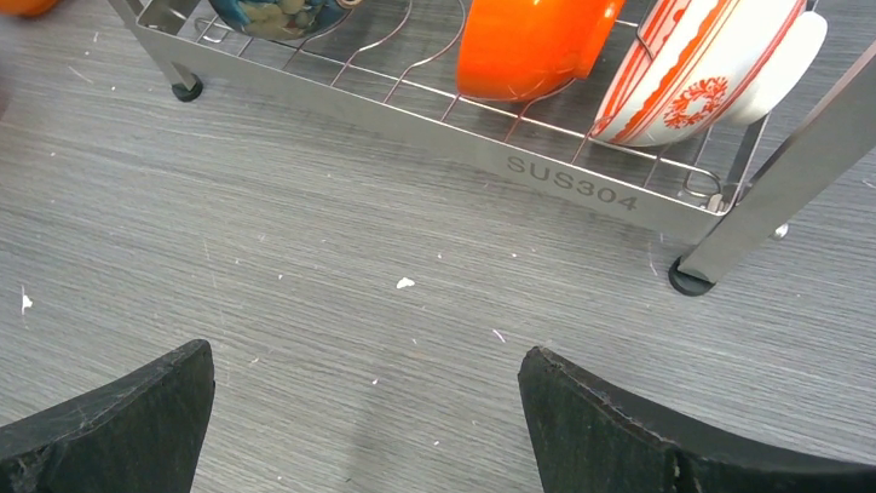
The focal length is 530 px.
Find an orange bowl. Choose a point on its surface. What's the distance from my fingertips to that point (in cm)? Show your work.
Where the fingertips would meet: pixel (365, 358), depth ≈ 14.9 cm
Orange bowl: pixel (534, 40), depth ≈ 23.6 cm
Ahead = object depth − fingertip depth = 23.6 − 14.9 = 8.7 cm
Right of the fingertips ≈ 7.5 cm
Down from the fingertips ≈ -13.3 cm
Total distance = √(ahead² + right² + down²) = √(8.7² + 7.5² + (-13.3)²) = 17.6 cm
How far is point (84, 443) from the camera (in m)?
0.083
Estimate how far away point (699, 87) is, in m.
0.208
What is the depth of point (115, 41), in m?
0.449
